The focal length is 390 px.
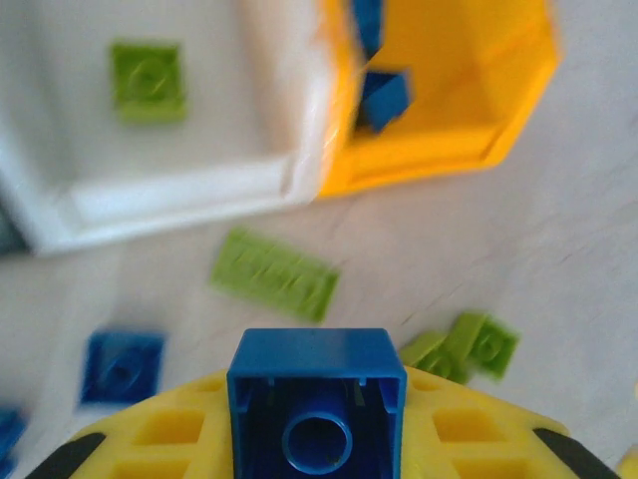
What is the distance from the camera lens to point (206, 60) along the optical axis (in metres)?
0.209

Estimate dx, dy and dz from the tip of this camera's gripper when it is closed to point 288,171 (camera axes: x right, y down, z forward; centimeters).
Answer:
(-1.2, -6.7, 8.5)

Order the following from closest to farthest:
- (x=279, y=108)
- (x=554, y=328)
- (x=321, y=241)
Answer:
(x=279, y=108) → (x=321, y=241) → (x=554, y=328)

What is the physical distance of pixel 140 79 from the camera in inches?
7.01

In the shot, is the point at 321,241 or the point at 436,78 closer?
the point at 321,241

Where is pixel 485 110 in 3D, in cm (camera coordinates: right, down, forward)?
(9.9, -7.4, 22.2)

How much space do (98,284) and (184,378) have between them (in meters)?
0.063

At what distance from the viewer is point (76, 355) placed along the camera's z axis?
185 millimetres

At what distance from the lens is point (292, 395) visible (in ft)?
0.256

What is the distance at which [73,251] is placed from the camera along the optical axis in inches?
7.34

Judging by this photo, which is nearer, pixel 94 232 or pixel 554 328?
pixel 94 232

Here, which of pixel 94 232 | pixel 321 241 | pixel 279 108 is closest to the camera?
pixel 94 232

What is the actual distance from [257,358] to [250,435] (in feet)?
0.051

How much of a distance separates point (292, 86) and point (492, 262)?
182mm

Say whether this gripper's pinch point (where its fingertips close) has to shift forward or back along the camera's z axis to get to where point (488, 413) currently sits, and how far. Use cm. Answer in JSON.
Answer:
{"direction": "back", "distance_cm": 2.5}

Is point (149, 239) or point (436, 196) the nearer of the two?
point (149, 239)

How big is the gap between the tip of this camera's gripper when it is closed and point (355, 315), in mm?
140

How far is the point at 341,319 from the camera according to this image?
22.8cm

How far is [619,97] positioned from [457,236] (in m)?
0.198

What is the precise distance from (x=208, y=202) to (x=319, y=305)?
82mm

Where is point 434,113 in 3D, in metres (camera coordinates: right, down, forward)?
(0.078, -0.082, 0.252)

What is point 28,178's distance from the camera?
0.133 metres

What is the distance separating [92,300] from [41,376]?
40 mm

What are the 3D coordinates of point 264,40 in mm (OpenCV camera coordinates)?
(-23, -95, 185)

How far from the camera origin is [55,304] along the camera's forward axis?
18.3 cm

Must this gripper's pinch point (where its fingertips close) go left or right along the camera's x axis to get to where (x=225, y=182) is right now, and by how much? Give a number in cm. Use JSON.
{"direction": "left", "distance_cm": 3.9}

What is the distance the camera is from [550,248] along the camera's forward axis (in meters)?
0.281
